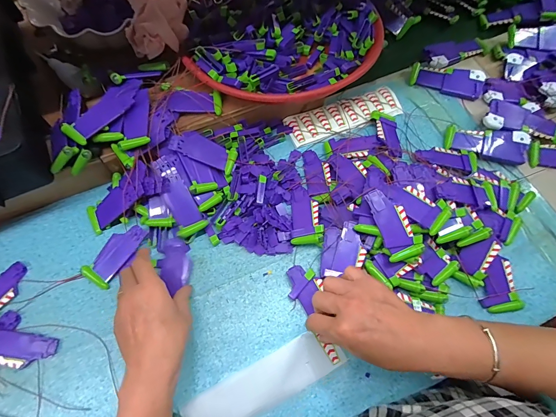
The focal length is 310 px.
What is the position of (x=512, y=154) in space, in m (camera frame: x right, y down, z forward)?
(0.361, -0.083, 0.473)

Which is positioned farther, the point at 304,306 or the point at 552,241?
the point at 552,241

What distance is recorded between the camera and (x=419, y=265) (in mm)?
383

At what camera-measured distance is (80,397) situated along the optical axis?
34.9cm

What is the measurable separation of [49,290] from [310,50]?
50.6 centimetres

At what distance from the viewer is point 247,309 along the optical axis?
39.1 cm

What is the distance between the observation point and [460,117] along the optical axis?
52.0cm

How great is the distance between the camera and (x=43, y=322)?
0.380 meters

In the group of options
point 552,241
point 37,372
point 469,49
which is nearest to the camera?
point 37,372

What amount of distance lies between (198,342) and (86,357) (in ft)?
0.442

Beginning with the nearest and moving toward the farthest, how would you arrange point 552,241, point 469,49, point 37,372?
point 37,372, point 552,241, point 469,49

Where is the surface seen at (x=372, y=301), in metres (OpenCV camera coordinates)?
(0.097, 0.095, 0.312)

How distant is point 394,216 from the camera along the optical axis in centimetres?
37.8

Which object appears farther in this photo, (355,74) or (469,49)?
(469,49)

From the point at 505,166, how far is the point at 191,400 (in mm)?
560

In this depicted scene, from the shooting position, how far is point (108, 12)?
1.567 feet

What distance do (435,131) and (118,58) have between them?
535 millimetres

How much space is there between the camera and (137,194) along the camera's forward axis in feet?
1.315

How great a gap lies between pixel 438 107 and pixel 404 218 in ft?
0.876

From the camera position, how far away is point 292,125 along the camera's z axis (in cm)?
50.0

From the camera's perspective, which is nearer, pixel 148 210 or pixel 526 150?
pixel 148 210

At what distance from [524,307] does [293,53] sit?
1.540ft

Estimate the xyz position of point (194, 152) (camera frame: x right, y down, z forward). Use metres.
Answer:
(-0.115, -0.076, 0.421)
